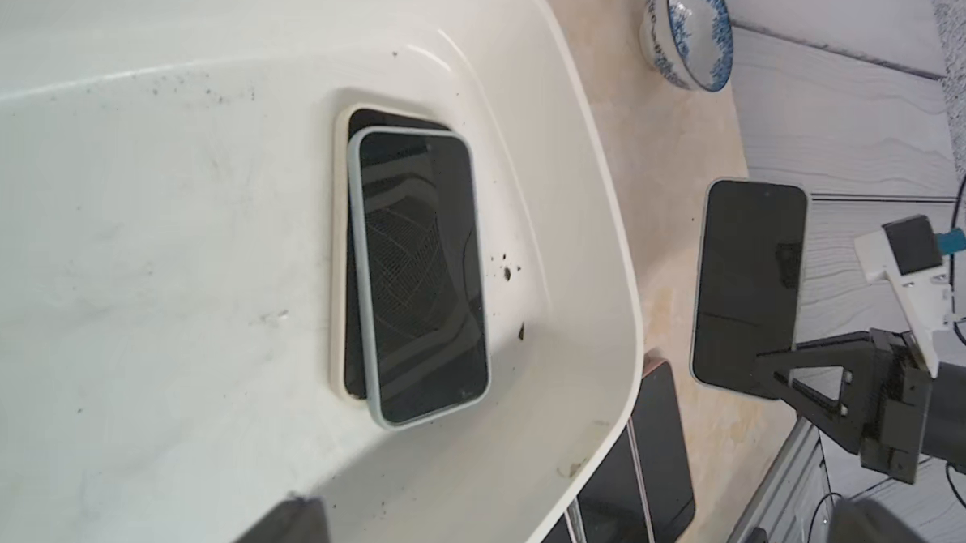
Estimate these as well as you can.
**Tool tip moves 15cm along its heading. Still short of the phone near (410, 168) afterwards? (yes/no)**
Yes

**The phone near (410, 168) sideways from the fingers: how far? No need to be exact.**
Left 8cm

